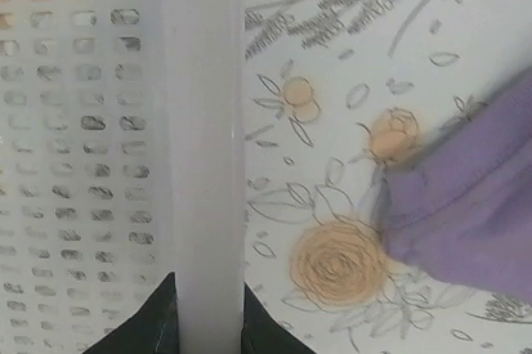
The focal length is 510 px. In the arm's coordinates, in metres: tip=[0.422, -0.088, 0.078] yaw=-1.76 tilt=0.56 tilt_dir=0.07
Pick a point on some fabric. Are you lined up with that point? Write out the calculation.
Fabric: pixel (518, 210)
Going straight down, the gripper lands at: (234, 217)
Gap right in the image: about 0.106 m
Gap up in the image: about 0.010 m
Image right, in the arm's axes = (cos(yaw), sin(yaw)) = (cos(-1.76), sin(-1.76)) = (-0.188, -0.982)
Image up, in the arm's axes = (-sin(yaw), cos(yaw)) = (0.982, -0.188)
Move = gap right * image right + gap up * image up = 0.106 * (-0.188, -0.982) + 0.010 * (0.982, -0.188) = (-0.010, -0.106) m
New position = tip + move = (0.422, -0.088) + (-0.010, -0.106) = (0.412, -0.194) m
Length of the move = sqrt((-0.010)^2 + (-0.106)^2) = 0.106 m
Lined up (within 0.02 m)? 0.106 >= 0.02, so no
